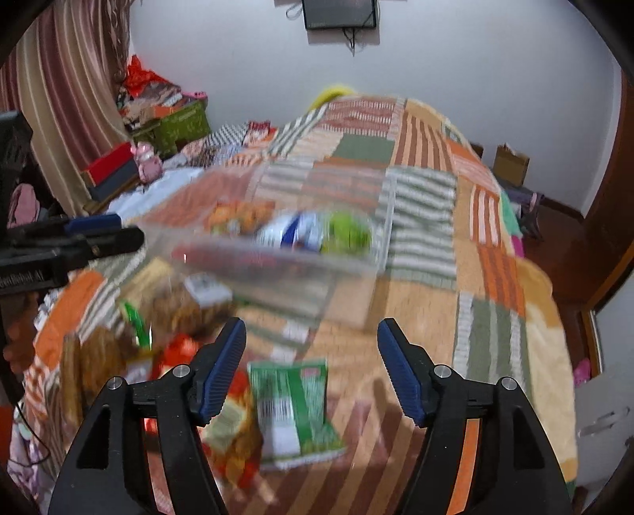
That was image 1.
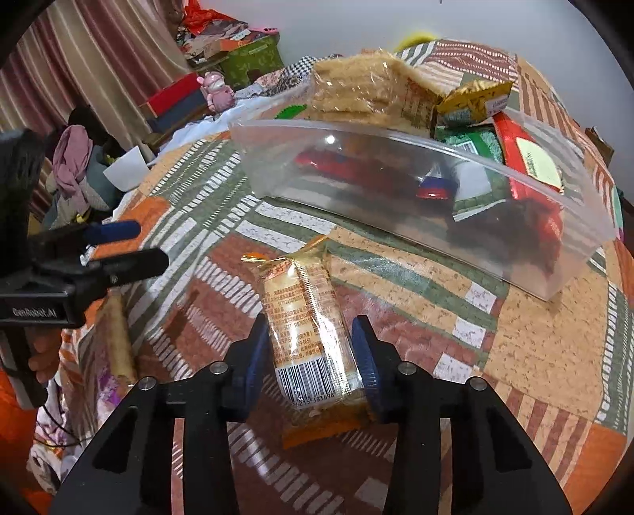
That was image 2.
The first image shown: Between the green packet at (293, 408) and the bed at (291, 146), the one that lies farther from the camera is the bed.
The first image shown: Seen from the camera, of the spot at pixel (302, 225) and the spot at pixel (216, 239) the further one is the spot at pixel (302, 225).
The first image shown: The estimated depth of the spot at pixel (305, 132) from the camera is 499 mm.
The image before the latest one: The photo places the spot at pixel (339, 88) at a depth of 1204 mm.
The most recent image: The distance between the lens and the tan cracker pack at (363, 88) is 90 mm.
